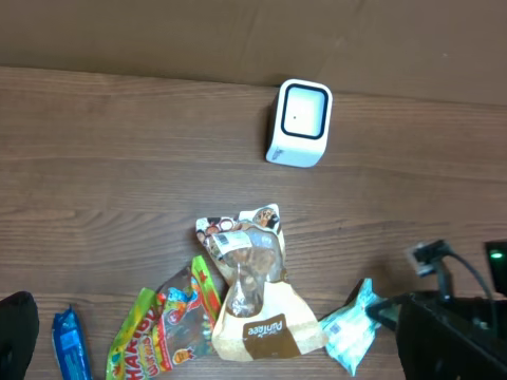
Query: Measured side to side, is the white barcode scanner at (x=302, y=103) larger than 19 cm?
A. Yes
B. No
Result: B
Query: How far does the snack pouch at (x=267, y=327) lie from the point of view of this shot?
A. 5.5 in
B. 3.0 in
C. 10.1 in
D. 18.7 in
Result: D
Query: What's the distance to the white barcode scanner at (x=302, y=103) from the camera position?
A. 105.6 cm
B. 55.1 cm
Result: B
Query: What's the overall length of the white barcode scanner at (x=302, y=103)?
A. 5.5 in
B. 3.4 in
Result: A
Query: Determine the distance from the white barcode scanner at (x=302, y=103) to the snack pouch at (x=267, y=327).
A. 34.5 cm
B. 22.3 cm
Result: A
